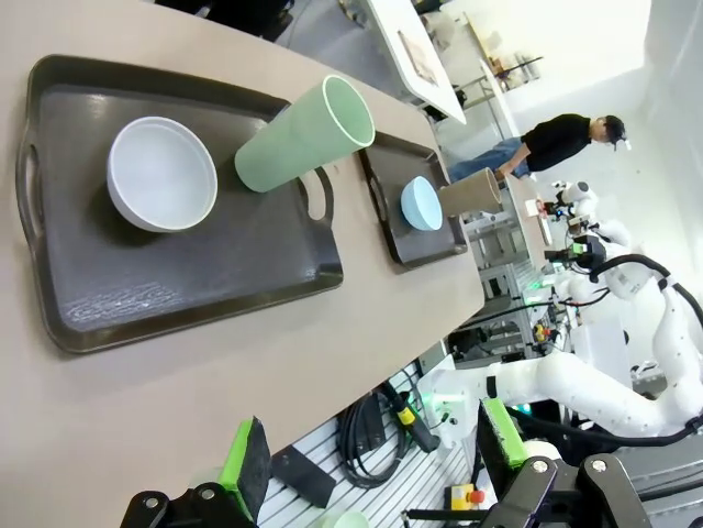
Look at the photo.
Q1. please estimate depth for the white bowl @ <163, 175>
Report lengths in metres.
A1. approx. 0.38 metres

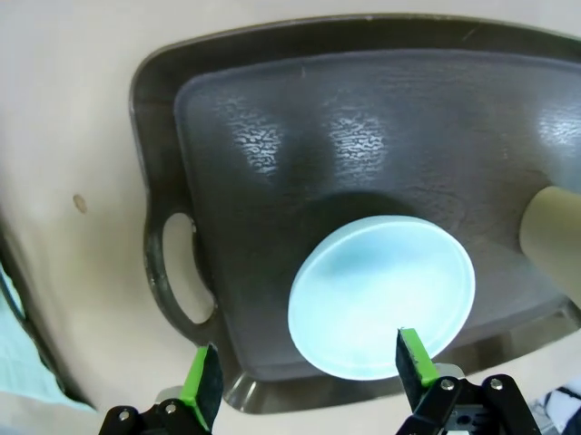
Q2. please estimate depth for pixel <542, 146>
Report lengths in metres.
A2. approx. 0.22 metres

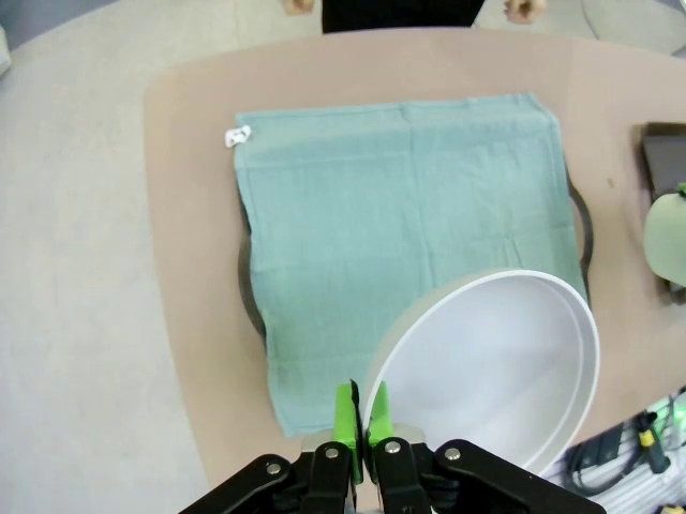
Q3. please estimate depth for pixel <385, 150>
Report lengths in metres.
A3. approx. 0.43 metres

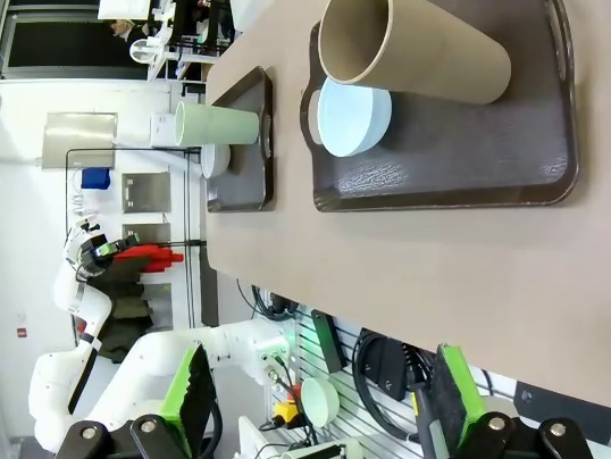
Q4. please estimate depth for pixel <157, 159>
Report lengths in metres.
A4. approx. 4.09 metres

